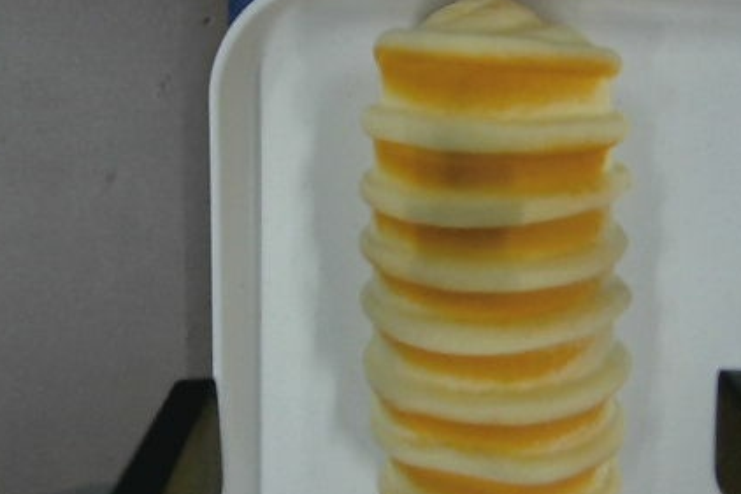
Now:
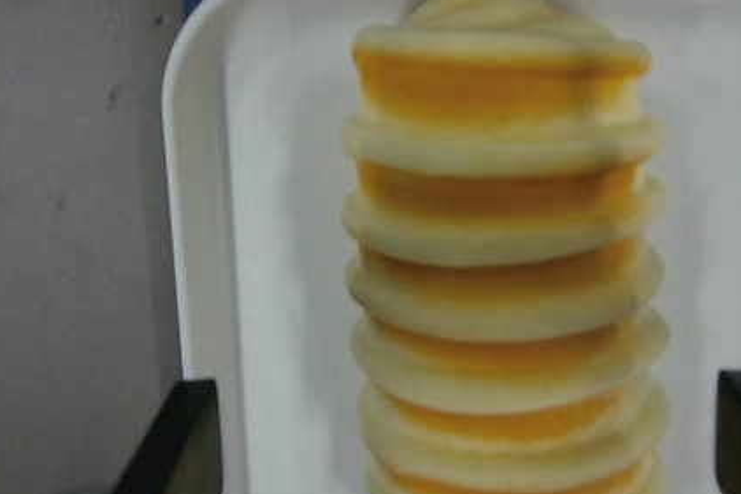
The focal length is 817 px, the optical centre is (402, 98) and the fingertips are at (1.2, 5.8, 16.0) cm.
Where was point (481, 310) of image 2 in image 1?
[475, 265]
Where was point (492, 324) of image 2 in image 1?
[484, 278]
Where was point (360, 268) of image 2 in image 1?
[374, 231]
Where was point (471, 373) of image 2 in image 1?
[466, 320]
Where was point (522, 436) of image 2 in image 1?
[506, 376]
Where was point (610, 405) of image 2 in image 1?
[580, 352]
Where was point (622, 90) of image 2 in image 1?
[596, 87]
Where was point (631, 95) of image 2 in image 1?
[603, 92]
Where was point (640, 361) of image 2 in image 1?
[605, 316]
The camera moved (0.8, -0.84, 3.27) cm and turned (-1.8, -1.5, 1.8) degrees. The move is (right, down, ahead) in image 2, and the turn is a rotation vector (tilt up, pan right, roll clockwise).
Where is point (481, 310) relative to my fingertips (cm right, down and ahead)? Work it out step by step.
In image 1: (475, 265)
Lens distortion: small
With the camera's turn undone = (475, 265) rotated by (1.8, 1.5, -1.8) degrees = (501, 236)
Shift in y = 236 − 310 = -74 px
Pixels from centre = 236 − 98 = 138 px
Depth = (focal length × move down − pixels from centre × move ahead) ÷ shift = (817 × (-0.84) − 138 × 3.27) ÷ (-74) = (-686.28 − 451.26) ÷ (-74) = -1137.54 ÷ (-74) = 15.4 cm
Right of the camera = (x − centre x) × depth ÷ focal length = (481 − 402) × 15.4 ÷ 817 = 1.5 cm
Down from the camera = (y − centre y) × depth ÷ focal length = (310 − 98) × 15.4 ÷ 817 = 4.0 cm
Offset = (right, down, depth) − fingertips = (1.5, 4.0, 15.4) − (1.2, 5.8, 16.0) = (0.3, -1.8, -0.6) cm
Between the fingers? no
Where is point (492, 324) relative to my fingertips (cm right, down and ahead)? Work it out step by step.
In image 1: (484, 278)
Lens distortion: small
With the camera's turn undone = (484, 278) rotated by (1.8, 1.5, -1.8) degrees = (510, 249)
Shift in y = 249 − 324 = -75 px
Pixels from centre = 249 − 98 = 151 px
Depth = (focal length × move down − pixels from centre × move ahead) ÷ shift = (817 × (-0.84) − 151 × 3.27) ÷ (-75) = (-686.28 − 493.77) ÷ (-75) = -1180.05 ÷ (-75) = 15.7 cm
Right of the camera = (x − centre x) × depth ÷ focal length = (492 − 402) × 15.7 ÷ 817 = 1.7 cm
Down from the camera = (y − centre y) × depth ÷ focal length = (324 − 98) × 15.7 ÷ 817 = 4.3 cm
Offset = (right, down, depth) − fingertips = (1.7, 4.3, 15.7) − (1.2, 5.8, 16.0) = (0.5, -1.5, -0.3) cm
Between the fingers? maybe
